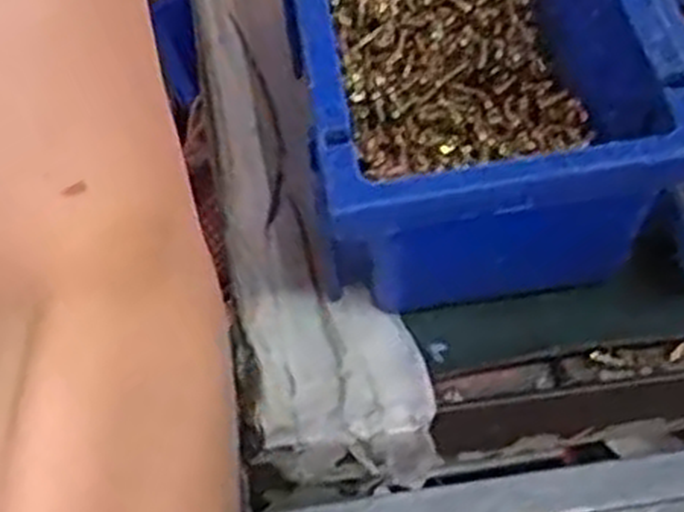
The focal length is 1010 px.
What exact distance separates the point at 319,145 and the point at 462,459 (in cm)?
12.0

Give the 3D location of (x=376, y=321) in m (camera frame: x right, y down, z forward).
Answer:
(0.010, 0.021, 0.319)

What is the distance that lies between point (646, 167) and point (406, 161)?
0.253 feet

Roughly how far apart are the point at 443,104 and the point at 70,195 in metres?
0.156

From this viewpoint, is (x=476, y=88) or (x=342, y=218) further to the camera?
(x=476, y=88)

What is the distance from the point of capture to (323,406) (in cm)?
29.9

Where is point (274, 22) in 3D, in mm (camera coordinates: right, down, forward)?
(-26, -90, 389)

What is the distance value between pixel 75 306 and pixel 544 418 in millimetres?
165

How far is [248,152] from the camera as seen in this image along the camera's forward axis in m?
0.355

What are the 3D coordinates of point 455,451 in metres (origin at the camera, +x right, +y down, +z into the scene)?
(0.036, 0.062, 0.324)

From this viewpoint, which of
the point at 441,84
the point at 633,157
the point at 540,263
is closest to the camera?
the point at 633,157

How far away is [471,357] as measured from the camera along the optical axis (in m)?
0.310

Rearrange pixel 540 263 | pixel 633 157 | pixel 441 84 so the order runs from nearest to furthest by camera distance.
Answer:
pixel 633 157 < pixel 540 263 < pixel 441 84

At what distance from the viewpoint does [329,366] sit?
1.012 feet

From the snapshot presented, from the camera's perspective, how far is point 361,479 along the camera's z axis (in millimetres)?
318

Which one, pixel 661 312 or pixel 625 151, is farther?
pixel 661 312

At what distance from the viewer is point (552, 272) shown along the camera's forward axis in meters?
0.314

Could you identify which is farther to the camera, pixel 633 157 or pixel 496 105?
pixel 496 105

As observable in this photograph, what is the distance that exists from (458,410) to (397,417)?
0.018m

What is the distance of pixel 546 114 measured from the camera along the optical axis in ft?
1.102

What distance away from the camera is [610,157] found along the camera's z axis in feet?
0.852

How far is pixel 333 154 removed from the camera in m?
0.267

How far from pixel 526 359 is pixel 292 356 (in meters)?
0.071
